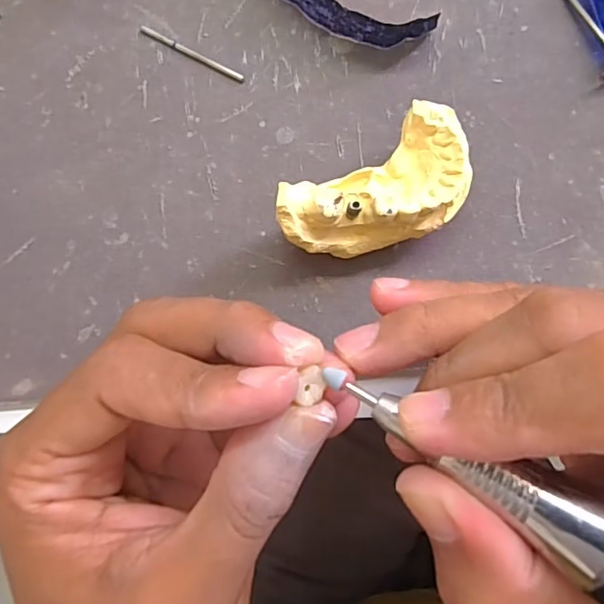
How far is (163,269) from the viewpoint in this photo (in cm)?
19.4

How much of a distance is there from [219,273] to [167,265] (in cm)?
1.9

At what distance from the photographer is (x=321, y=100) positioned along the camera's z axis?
19.0 centimetres

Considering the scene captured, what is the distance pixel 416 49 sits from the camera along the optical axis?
0.187 meters

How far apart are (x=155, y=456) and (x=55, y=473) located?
0.032 m

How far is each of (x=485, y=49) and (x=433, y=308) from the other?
118 mm

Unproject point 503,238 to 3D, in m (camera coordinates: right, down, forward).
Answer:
(0.074, -0.024, 0.185)

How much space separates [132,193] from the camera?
0.636 ft

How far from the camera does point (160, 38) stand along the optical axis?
0.628ft

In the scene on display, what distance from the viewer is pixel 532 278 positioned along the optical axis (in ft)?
0.607

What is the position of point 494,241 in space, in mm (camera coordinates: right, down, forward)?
(70, -23, 186)

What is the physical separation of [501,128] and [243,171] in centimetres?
9.9

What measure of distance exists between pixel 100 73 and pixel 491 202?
155mm

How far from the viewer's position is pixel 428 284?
143mm

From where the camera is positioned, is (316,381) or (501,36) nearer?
(316,381)

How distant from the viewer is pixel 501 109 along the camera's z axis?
18.5cm

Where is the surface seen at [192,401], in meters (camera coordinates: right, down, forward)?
(-0.023, 0.020, 0.122)

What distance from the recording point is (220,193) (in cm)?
19.2

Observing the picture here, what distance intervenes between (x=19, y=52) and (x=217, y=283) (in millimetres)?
117

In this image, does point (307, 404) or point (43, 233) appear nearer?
point (307, 404)

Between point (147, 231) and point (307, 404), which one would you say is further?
point (147, 231)
